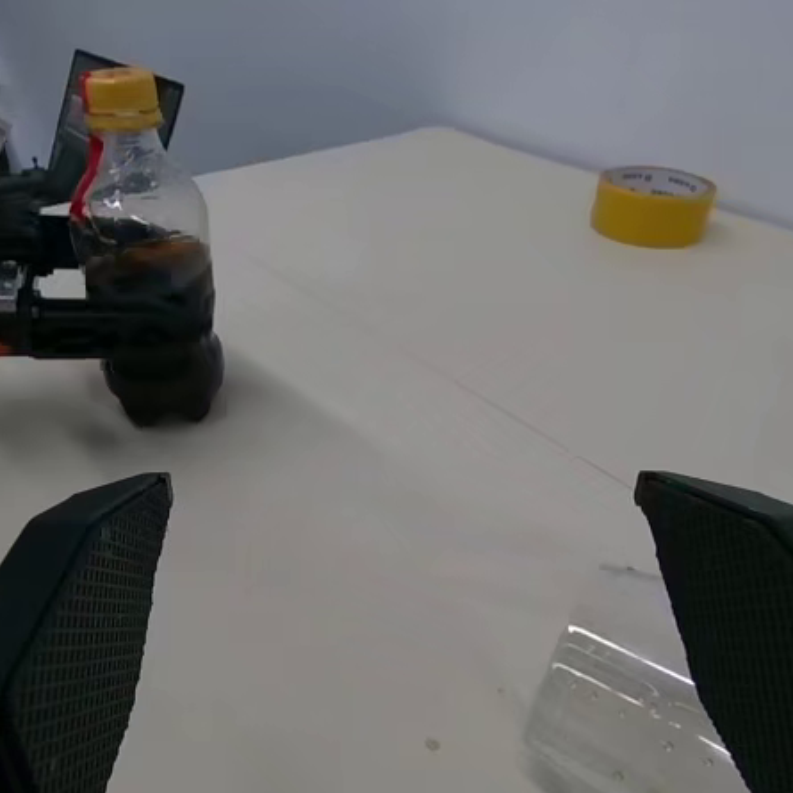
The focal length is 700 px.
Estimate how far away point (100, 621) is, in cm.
7.4
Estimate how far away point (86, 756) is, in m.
0.069
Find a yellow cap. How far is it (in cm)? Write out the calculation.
Pixel: (122, 102)
Edges: (84, 98), (157, 98)
Span in the image = 157 - 84 = 73 px
True span ≈ 3.0 cm
Depth = focal length * true span / span in the image = 700 * 3.0 / 73 = 28.8 cm
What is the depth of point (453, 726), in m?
0.232
